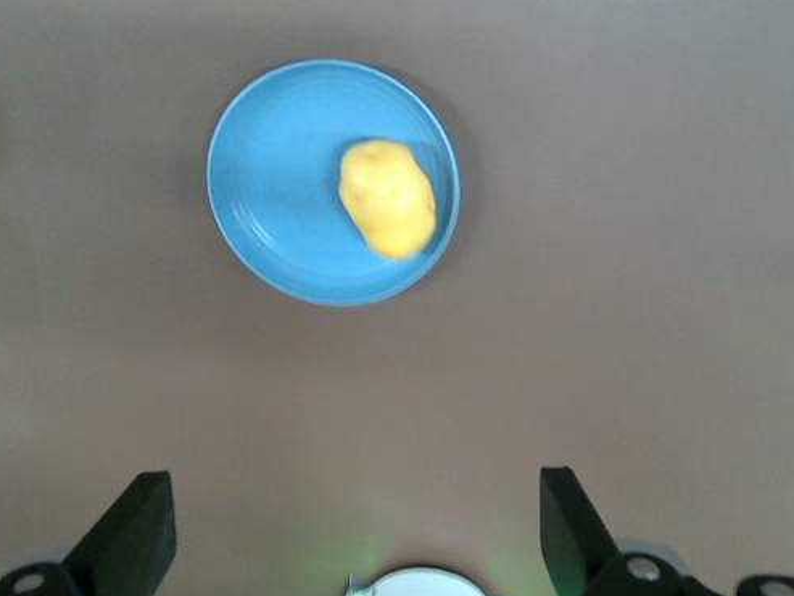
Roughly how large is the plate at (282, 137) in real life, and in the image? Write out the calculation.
Real size ≈ 20.0 cm
Opposite edges: (242, 91), (424, 273)
Size in the image = √((424 - 242)² + (273 - 91)²) = 257 px
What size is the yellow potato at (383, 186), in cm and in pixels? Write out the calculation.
Real size ≈ 9.1 cm
Opposite edges: (362, 144), (416, 252)
Size in the image = √((416 - 362)² + (252 - 144)²) = 121 px
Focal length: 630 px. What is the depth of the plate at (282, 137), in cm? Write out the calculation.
Distance = focal length · real size / size in the image = 630 · 20.0 / 257 = 49.0 cm
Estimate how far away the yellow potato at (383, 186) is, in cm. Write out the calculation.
Distance = focal length · real size / size in the image = 630 · 9.1 / 121 = 47.4 cm
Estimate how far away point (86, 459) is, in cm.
66.3
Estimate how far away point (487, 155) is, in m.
0.490
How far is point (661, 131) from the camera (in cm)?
46.9
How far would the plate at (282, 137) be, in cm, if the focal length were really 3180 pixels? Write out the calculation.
Distance = focal length · real size / size in the image = 3180 · 20.0 / 257 = 247.5 cm
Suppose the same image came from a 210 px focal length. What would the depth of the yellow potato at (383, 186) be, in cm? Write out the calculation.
Distance = focal length · real size / size in the image = 210 · 9.1 / 121 = 15.8 cm
